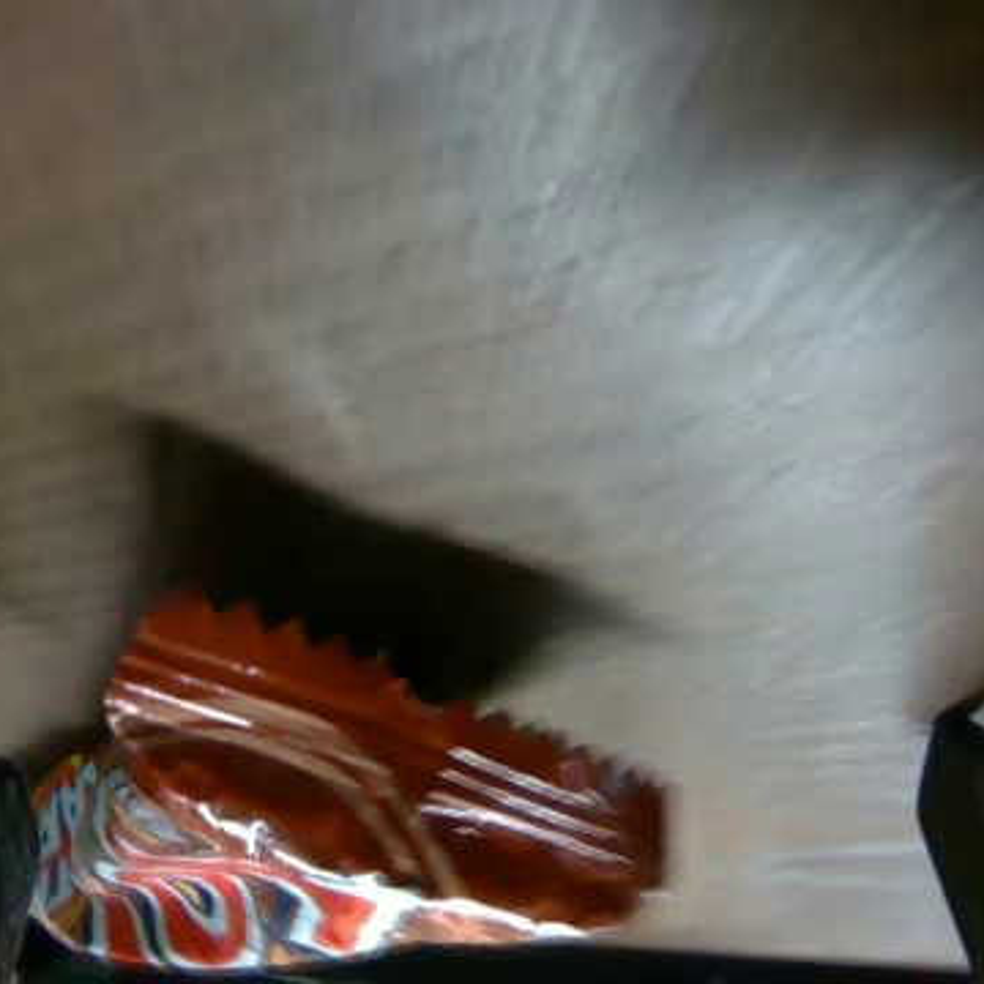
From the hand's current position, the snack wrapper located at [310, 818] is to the left.
